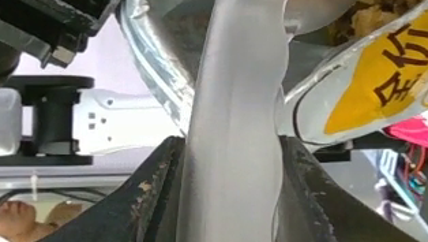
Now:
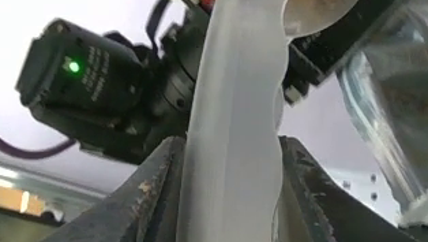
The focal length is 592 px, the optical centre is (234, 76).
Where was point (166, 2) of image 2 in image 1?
out of view
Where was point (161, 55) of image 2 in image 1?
out of view
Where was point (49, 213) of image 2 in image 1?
out of view
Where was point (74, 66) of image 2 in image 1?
out of view
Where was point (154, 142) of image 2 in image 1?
out of view
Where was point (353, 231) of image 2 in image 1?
on the gripper
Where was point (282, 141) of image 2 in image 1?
on the gripper
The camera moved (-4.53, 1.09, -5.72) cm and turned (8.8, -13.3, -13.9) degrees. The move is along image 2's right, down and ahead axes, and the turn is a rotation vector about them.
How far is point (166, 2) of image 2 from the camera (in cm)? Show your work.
In image 1: out of view, so can't triangulate
Estimated depth ~ 34.5 cm
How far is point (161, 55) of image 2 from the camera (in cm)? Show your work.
In image 1: out of view, so can't triangulate
Estimated depth ~ 38.0 cm
